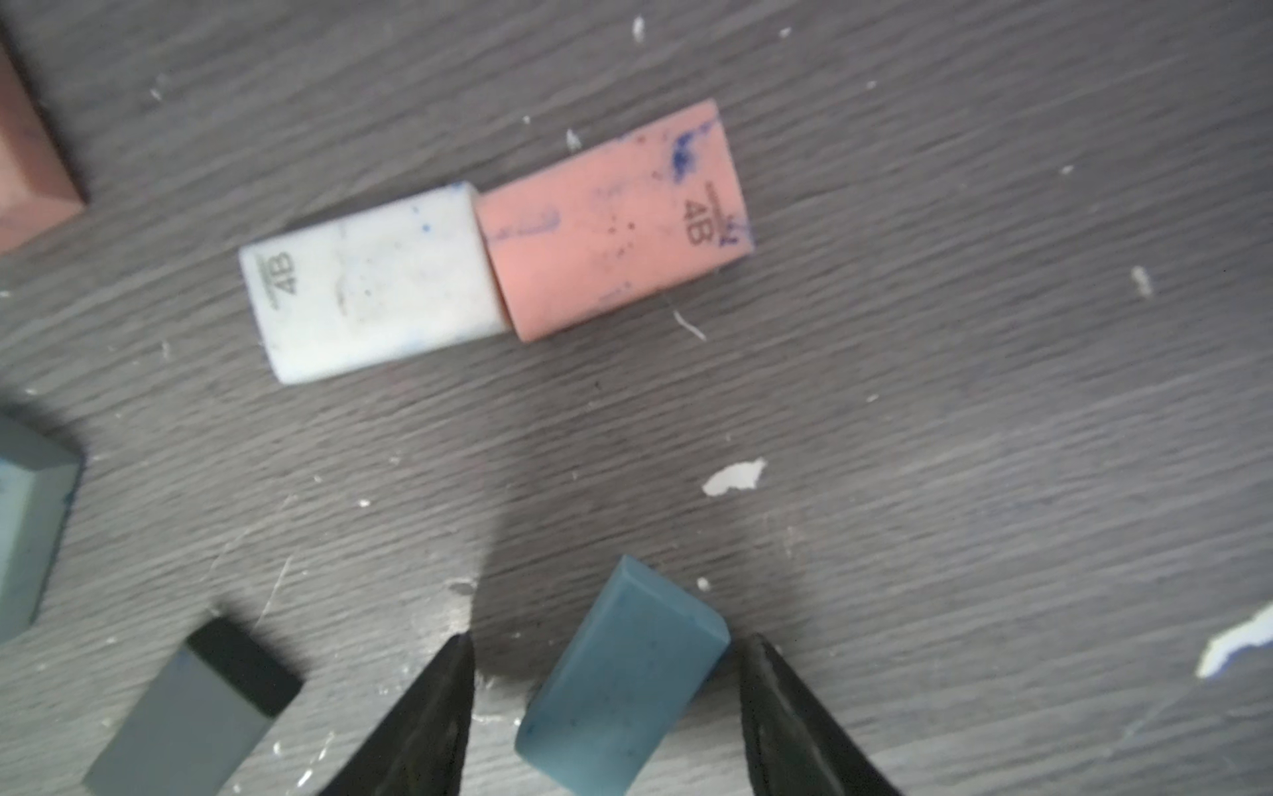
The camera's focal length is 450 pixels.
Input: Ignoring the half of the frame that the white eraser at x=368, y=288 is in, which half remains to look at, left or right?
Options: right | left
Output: right
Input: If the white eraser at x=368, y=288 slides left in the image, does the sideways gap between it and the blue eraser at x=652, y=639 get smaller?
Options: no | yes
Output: no
